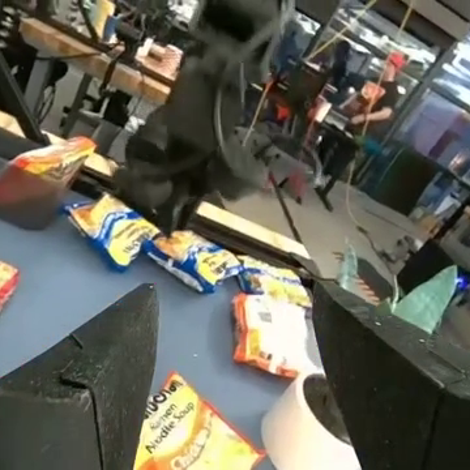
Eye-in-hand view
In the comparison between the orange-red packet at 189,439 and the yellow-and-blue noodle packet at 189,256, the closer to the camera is the orange-red packet.
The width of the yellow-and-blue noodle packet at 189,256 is 12cm.
